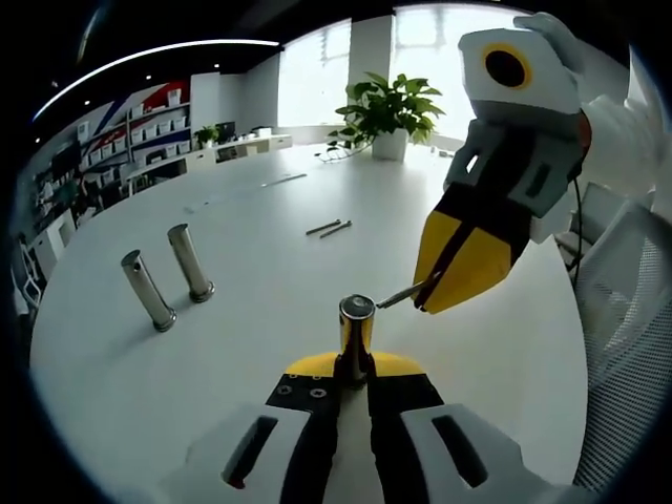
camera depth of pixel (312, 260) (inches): 9
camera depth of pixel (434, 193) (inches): 17
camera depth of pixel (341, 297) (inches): 7
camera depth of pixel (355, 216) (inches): 12
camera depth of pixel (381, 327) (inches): 6
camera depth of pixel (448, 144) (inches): 81
